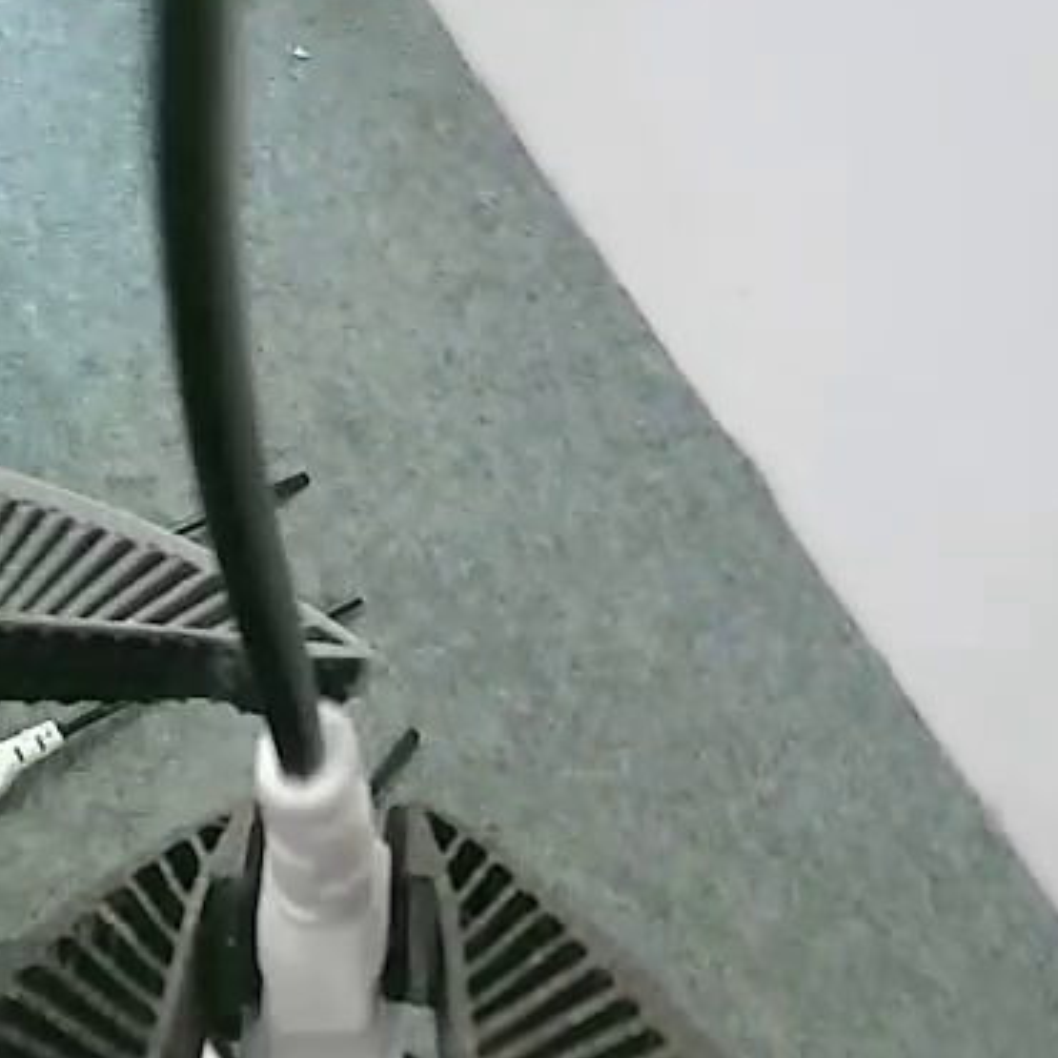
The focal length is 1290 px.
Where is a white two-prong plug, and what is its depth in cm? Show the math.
Pixel: (310, 985)
Opposite edges: (258, 915), (390, 915)
Size in the image = 390 - 258 = 132 px
Real size ~ 1.3 cm
Distance from the camera = focal length * real size / size in the image = 1290 * 1.3 / 132 = 12.7 cm
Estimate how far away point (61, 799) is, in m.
0.410
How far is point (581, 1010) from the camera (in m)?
0.100
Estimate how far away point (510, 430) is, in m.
0.574
